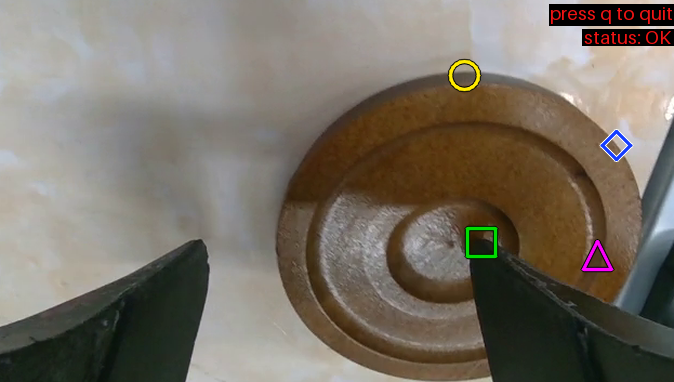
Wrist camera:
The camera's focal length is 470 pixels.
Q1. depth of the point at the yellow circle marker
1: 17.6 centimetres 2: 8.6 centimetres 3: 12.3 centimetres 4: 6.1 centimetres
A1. 3

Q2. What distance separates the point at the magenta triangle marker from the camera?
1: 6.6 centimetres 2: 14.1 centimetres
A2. 2

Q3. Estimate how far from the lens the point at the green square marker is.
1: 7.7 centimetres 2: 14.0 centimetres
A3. 2

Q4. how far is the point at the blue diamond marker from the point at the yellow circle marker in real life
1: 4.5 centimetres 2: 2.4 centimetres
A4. 1

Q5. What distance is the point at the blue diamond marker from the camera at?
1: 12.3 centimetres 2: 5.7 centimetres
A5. 1

